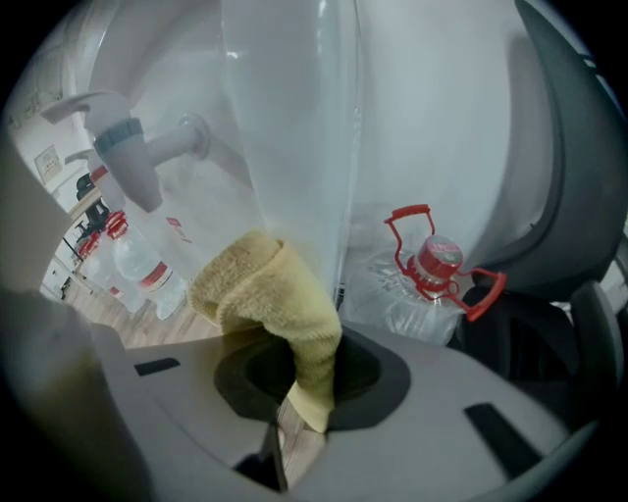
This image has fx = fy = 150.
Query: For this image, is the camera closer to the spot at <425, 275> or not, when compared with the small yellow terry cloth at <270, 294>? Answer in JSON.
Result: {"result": false}
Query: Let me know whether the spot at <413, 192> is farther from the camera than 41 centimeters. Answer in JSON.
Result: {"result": false}
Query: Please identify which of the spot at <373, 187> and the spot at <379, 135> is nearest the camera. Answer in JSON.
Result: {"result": "spot at <379, 135>"}
